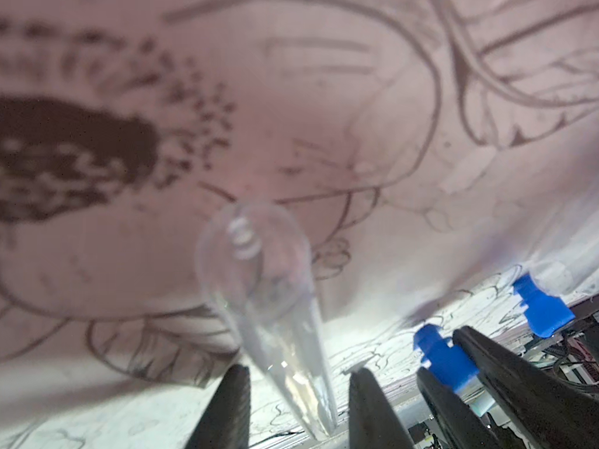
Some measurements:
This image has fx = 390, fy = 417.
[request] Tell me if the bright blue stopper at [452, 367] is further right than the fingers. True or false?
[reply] true
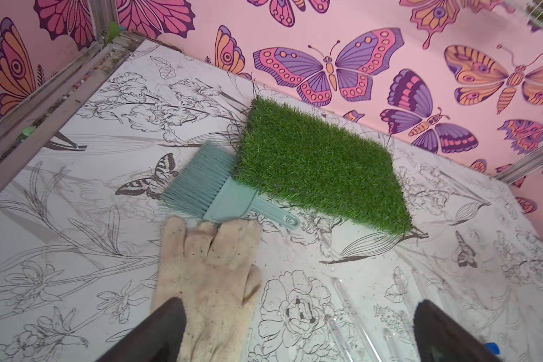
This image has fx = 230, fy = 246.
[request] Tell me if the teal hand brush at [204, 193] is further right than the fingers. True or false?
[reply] false
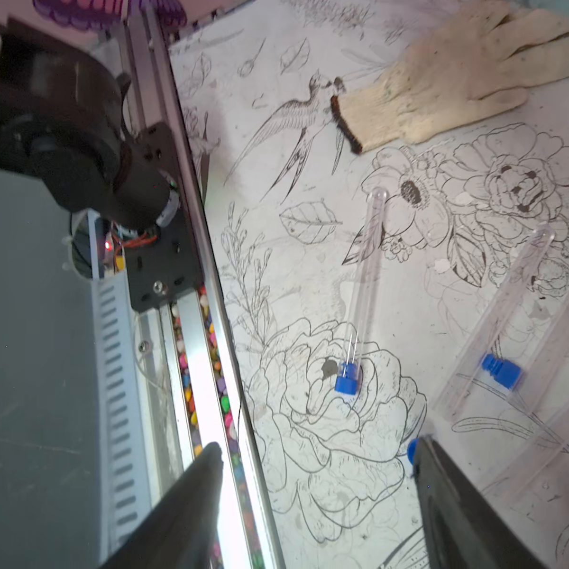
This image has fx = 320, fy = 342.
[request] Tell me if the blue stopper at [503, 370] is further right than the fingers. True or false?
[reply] true
